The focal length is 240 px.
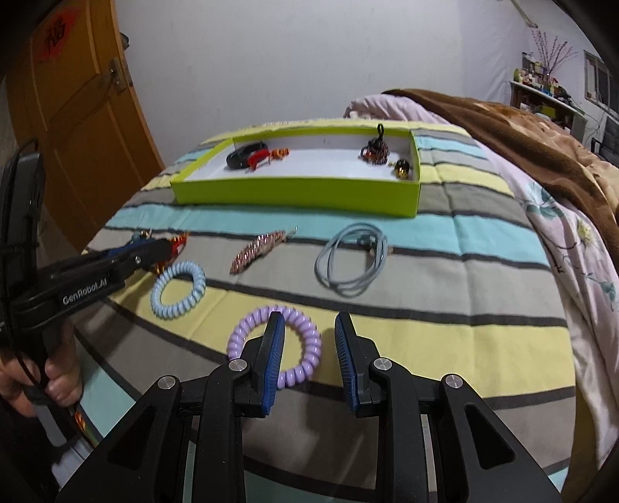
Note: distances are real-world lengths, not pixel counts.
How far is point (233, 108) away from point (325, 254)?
50.39 inches

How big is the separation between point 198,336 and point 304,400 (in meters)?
0.080

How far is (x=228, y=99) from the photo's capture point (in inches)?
39.96

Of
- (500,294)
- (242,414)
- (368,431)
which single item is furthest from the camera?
(500,294)

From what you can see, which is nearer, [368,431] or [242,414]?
[242,414]

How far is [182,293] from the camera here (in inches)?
6.51

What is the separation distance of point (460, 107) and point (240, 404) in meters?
0.771

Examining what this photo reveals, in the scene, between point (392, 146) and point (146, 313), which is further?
point (392, 146)

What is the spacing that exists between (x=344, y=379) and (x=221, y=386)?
0.045 m

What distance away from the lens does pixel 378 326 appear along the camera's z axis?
12.6cm

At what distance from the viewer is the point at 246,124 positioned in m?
1.142

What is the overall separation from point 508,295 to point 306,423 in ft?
0.482

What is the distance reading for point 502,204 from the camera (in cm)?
17.3

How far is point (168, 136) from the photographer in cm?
107.1

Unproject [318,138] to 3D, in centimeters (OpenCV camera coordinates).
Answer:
(1.5, -16.8, 30.0)

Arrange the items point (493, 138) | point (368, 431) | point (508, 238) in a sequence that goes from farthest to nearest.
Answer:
point (493, 138) > point (508, 238) > point (368, 431)

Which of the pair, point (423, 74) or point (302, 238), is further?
point (423, 74)

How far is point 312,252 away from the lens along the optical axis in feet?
0.568

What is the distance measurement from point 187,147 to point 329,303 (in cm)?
141.6

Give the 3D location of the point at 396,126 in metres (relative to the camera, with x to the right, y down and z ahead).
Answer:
(0.157, -0.236, 0.352)

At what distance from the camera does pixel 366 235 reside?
17.5 cm

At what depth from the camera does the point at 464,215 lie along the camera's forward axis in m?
0.172

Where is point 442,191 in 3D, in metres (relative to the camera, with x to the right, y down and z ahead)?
(0.132, -0.067, 0.200)
